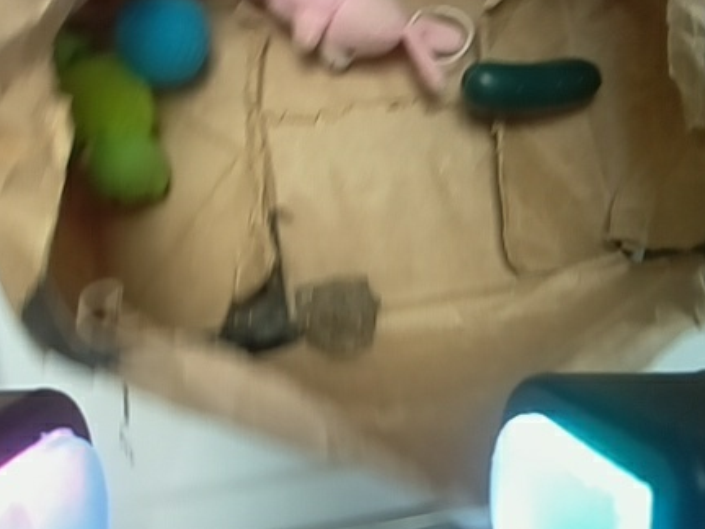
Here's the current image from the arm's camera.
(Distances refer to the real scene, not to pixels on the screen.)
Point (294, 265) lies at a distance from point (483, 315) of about 8.9cm.
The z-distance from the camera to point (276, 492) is 25.3cm.
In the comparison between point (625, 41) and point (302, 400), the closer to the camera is point (302, 400).
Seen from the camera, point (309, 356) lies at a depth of 24.4cm.
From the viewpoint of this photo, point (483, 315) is 25.5cm away.
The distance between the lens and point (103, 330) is 12.6cm.
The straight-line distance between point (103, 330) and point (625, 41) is 25.7cm.
